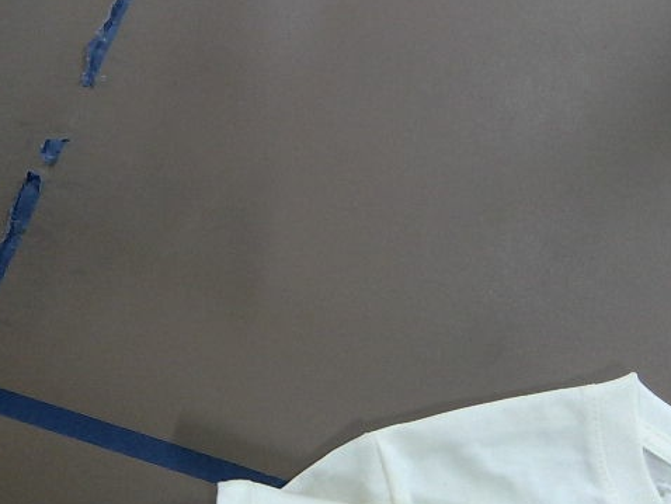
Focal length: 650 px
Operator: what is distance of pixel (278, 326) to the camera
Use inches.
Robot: Looks like 11.5 inches.
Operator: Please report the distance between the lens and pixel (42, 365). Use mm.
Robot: About 265 millimeters from the camera.
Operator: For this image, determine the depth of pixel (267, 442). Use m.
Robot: Looks like 0.278 meters.
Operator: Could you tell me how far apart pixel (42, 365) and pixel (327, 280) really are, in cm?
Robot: That's roughly 12.8 centimeters.
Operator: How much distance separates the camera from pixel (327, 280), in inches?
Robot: It's roughly 11.8 inches from the lens.
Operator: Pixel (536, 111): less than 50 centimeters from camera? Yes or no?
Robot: Yes
